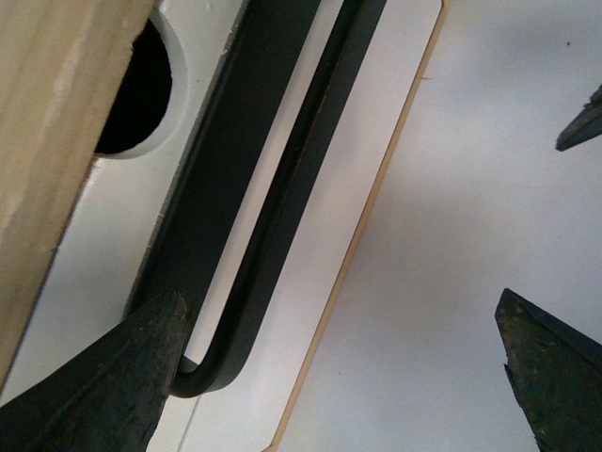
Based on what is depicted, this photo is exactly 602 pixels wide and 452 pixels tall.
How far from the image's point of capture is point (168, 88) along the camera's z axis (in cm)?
10.6

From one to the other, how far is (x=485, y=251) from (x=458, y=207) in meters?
0.033

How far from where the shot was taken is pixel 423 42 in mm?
271

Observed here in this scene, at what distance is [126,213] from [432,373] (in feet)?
0.687

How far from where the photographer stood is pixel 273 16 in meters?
0.108

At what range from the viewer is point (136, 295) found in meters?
0.107

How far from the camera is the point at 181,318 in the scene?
0.102 meters

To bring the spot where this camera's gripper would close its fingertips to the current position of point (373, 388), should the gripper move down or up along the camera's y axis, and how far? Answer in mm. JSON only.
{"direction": "down", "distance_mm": 83}

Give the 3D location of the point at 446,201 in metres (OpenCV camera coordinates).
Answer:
(0.097, -0.020, 0.251)

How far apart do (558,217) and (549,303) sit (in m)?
0.050

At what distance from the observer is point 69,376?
6.7 centimetres

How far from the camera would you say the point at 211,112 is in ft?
0.343

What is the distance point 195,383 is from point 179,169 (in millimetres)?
60

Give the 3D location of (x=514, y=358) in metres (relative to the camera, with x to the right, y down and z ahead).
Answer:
(0.053, 0.031, 0.092)

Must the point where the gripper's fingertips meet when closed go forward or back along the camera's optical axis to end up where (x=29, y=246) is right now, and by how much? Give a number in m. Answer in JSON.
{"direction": "back", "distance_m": 0.021}

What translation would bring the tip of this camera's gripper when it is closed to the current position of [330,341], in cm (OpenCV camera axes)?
(1.3, 5.8, 16.8)

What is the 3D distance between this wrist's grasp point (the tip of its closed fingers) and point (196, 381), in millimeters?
43

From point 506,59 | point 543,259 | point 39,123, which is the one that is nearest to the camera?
point 39,123

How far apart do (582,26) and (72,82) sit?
0.289m

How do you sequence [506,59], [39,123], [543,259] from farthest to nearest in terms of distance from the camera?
[506,59], [543,259], [39,123]

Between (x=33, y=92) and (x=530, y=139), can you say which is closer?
(x=33, y=92)

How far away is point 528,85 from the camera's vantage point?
24.1 centimetres

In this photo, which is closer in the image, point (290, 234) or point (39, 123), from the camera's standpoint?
point (39, 123)

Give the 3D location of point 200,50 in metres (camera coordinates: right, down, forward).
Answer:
(-0.027, -0.049, 0.102)

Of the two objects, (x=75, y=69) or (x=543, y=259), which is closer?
(x=75, y=69)

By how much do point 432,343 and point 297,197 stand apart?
0.177m

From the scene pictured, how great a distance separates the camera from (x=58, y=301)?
0.300ft
